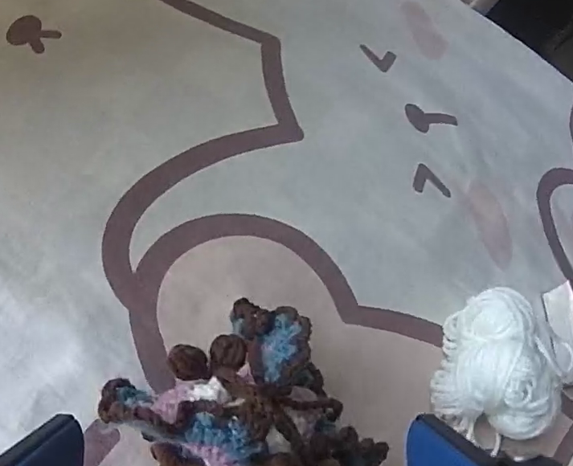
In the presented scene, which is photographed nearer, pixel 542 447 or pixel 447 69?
pixel 542 447

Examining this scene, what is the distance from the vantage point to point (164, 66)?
301 mm

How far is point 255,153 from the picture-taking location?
29.3 centimetres

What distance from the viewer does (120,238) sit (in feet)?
0.814

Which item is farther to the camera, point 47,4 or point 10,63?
point 47,4

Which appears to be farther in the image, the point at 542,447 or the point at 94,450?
the point at 542,447

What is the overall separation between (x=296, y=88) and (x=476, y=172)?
11.6 cm

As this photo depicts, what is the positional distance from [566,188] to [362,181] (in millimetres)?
166

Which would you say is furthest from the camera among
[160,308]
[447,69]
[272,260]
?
[447,69]

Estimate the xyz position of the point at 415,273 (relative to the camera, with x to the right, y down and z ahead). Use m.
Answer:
(0.064, 0.019, 0.292)

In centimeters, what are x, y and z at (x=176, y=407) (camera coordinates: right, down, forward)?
(-3.3, 5.2, 17.1)

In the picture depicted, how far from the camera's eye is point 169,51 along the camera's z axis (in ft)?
1.007

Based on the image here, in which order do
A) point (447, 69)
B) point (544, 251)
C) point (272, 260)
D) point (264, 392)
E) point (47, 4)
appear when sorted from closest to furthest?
point (264, 392)
point (272, 260)
point (47, 4)
point (544, 251)
point (447, 69)

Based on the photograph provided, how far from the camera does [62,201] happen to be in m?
0.247

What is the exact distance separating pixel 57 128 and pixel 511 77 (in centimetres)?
30.4

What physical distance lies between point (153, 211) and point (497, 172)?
0.211 meters

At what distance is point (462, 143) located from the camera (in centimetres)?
35.1

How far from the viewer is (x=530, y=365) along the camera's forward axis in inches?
9.24

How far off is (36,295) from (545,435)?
0.835ft

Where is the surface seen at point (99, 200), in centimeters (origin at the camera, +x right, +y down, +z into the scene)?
(-8.1, -1.5, 25.3)

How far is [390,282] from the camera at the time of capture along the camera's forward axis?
11.22 inches

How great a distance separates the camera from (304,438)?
17.5 cm

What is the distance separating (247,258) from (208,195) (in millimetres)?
35
